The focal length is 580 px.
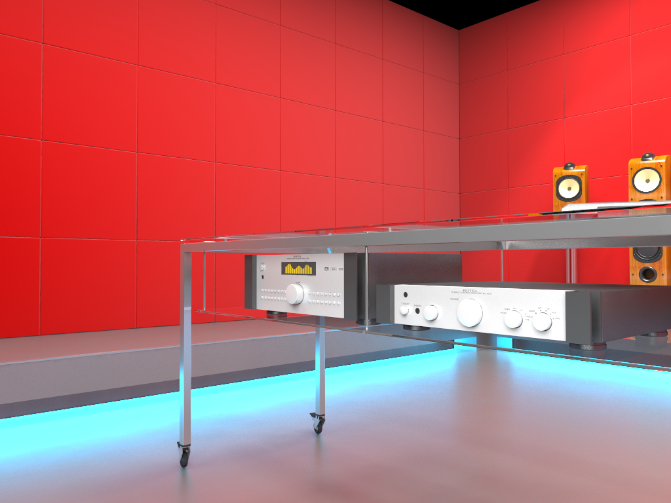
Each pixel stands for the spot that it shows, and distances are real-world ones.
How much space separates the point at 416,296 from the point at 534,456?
1054 millimetres

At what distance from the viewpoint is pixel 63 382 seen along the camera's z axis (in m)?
2.27

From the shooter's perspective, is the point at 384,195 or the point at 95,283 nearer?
the point at 95,283

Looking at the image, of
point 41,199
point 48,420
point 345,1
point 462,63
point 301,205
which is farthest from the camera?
point 462,63

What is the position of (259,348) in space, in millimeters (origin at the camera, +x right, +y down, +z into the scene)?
(-375, 482, 2879)

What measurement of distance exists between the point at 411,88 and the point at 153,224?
2.57 m

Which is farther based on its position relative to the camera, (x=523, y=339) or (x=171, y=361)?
(x=171, y=361)

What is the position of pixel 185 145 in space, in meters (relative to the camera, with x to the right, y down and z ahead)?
(-0.90, -0.64, 3.51)

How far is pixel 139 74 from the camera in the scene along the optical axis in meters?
3.32

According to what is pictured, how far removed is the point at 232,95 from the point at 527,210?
2549mm

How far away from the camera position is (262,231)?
3.86 meters

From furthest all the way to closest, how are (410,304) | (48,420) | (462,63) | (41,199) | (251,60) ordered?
(462,63)
(251,60)
(41,199)
(48,420)
(410,304)

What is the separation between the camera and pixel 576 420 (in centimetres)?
228

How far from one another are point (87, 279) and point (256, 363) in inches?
41.4

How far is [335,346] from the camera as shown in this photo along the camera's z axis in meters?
3.21

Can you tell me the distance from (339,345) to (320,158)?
1546mm

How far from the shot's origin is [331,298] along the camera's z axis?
1292mm

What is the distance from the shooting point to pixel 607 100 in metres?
4.29

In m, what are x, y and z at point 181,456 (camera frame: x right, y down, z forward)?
(-0.46, 0.62, 1.74)

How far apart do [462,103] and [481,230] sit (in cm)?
461

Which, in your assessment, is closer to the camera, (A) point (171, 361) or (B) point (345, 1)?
(A) point (171, 361)

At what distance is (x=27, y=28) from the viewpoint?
9.67 ft

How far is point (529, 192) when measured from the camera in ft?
15.6
